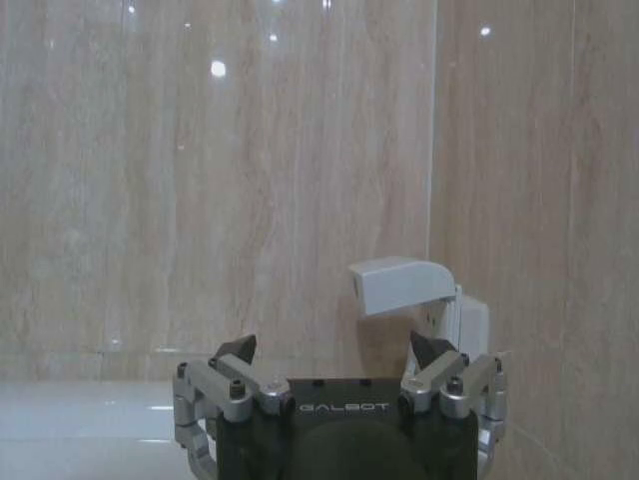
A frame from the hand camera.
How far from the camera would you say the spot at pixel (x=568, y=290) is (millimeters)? 256 mm.
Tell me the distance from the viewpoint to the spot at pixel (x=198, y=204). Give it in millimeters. 458 mm.
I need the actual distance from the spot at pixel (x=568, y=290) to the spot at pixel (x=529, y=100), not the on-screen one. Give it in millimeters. 137 mm.
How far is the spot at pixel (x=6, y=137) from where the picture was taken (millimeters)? 429 mm.
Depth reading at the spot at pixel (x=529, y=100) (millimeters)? 300 mm.
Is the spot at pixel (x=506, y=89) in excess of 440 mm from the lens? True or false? False.
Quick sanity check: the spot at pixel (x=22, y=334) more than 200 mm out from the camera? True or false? True.
